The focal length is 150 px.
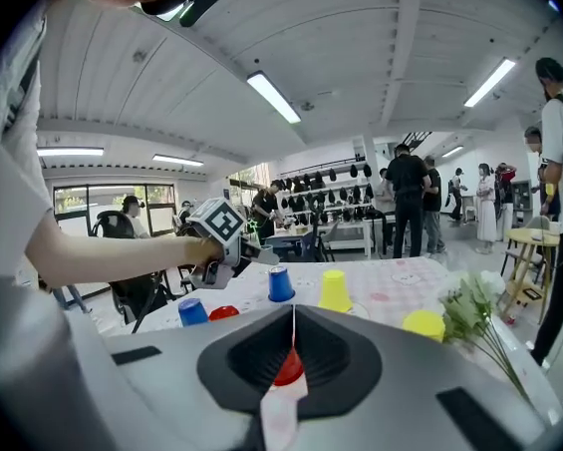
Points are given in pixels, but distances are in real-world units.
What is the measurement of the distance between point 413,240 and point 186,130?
413.6 cm

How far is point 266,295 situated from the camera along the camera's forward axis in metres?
0.398

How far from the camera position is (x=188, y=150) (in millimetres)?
2812

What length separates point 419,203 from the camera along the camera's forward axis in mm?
1407

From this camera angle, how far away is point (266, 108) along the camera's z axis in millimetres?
2234

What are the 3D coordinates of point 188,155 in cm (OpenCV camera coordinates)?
(-227.9, -171.4, 323.4)

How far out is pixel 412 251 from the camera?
155.1 cm

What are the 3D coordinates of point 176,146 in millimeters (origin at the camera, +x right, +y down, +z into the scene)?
(-2123, -1593, 2550)

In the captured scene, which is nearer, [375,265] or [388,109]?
[375,265]

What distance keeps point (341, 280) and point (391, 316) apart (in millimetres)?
122

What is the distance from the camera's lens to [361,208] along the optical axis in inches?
106.10

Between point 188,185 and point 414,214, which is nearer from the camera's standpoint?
point 414,214

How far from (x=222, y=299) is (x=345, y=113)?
3553 mm

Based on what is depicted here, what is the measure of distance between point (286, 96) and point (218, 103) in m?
1.068

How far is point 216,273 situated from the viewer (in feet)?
0.849

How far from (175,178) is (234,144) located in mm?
2271

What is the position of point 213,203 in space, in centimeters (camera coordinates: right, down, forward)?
(-12.1, -4.0, 25.8)

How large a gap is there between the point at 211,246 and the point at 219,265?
1.47 inches

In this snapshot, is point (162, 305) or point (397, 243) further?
point (397, 243)

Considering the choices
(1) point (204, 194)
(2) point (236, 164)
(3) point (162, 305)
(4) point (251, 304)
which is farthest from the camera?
(1) point (204, 194)

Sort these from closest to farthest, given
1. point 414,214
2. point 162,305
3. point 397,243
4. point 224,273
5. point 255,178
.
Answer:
point 224,273
point 162,305
point 414,214
point 397,243
point 255,178

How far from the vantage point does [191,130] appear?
2433mm

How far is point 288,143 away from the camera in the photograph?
368.2 centimetres
